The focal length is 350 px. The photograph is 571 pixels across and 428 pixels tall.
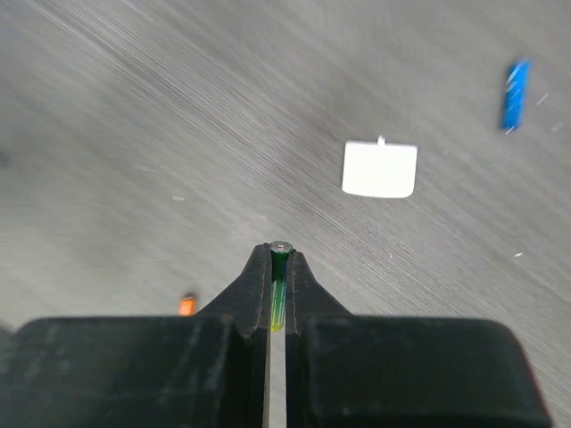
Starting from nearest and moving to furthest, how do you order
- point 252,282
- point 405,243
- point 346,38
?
point 252,282 < point 346,38 < point 405,243

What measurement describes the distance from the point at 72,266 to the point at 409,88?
0.923ft

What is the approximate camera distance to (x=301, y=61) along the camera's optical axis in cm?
23.6

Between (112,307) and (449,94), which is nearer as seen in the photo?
(449,94)

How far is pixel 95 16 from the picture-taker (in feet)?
0.77

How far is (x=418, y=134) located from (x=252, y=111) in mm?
116

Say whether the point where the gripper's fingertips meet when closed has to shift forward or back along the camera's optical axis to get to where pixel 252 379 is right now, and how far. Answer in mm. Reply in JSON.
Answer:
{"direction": "back", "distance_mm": 93}

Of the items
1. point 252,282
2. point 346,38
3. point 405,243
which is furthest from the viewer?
point 405,243

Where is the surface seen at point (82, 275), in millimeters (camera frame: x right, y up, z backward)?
(-159, -48, -270)

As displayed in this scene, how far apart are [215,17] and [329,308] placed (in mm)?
223

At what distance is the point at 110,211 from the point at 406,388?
0.27m

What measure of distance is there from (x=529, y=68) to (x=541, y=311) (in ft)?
0.57

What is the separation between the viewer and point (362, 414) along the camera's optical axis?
0.093 feet

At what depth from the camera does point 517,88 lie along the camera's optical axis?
22.9 cm

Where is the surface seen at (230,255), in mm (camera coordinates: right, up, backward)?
(-42, -31, -261)

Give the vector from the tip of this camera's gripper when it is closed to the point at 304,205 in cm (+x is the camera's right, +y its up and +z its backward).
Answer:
(1.6, 2.4, -10.3)

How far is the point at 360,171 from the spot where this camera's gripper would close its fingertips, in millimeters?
117

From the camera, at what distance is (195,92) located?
242mm

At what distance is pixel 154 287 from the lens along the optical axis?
269 millimetres

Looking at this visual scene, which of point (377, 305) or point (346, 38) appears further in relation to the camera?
point (377, 305)

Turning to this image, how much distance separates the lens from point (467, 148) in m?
0.24

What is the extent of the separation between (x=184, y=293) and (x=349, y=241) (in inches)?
5.19

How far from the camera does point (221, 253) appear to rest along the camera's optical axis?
0.26 meters

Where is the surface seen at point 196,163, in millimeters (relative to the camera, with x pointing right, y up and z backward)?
(-65, 36, -251)

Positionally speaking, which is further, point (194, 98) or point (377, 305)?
point (377, 305)

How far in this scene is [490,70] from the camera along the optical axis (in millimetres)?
232

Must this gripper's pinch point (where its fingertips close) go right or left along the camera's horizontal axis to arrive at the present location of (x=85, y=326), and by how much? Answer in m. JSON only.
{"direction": "left", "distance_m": 0.016}
